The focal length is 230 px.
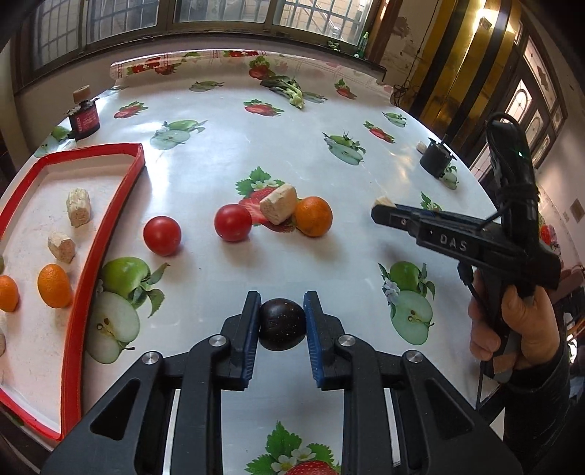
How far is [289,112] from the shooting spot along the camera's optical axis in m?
0.39

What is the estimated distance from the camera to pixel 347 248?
0.705 ft

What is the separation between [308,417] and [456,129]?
5.555ft

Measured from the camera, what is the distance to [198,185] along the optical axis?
0.740 feet

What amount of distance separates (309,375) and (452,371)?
161mm

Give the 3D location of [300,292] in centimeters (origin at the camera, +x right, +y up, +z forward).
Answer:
(1.5, -4.2, 17.8)

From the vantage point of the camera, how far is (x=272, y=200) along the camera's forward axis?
0.19m

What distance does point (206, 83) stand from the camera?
1.459 ft

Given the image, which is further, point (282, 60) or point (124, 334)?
point (282, 60)

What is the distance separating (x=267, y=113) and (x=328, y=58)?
111.0cm

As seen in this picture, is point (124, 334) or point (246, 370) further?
point (124, 334)

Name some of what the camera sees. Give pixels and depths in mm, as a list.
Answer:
- table [226, 160]: 259 mm

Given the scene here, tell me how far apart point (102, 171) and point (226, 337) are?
0.27 metres

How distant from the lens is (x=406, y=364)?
0.06 m

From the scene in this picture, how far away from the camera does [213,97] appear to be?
38.3cm

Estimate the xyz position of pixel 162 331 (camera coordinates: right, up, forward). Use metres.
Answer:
(-0.085, -0.066, 0.136)

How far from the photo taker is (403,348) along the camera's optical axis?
0.16 metres

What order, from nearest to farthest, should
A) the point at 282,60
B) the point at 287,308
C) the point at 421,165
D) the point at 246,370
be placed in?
the point at 246,370 → the point at 287,308 → the point at 421,165 → the point at 282,60
